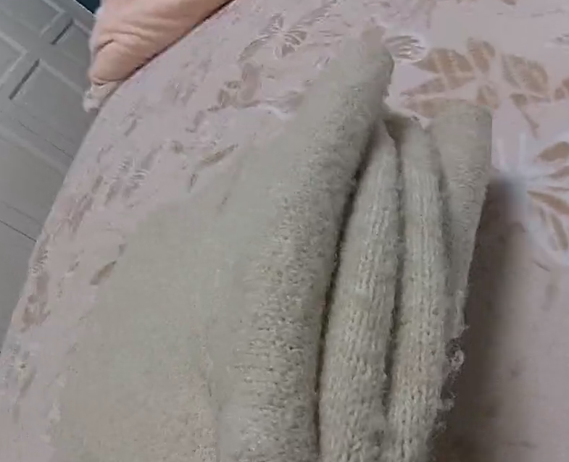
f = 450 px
Operator: Order the spot at <568, 248> and the spot at <41, 81> by distance to the camera: which is closest?
Robot: The spot at <568, 248>
Operator: Give an estimate of the distance between the garment at <306, 288> and the spot at <372, 390>. A rough figure will do.
Robot: 3 cm
Operator: Is distance camera to the garment at <306, 288> smaller than 30 cm?
Robot: Yes
Operator: Between the spot at <41, 81> and the spot at <568, 248>, what's the distance? A rough figure will do.
Robot: 191 cm
Operator: Give the range difference of the spot at <8, 205> relative to the spot at <132, 4>. A rough figure will do.
Robot: 41 cm
Operator: Camera distance of the spot at <283, 106>? A rough figure will do.
Robot: 40 cm
Operator: i need the depth for the spot at <372, 390>
A rough figure will do.
Robot: 9 cm
Operator: Where along the depth axis is the spot at <392, 85>, counting from the camera? A rough figure will do.
Robot: 32 cm
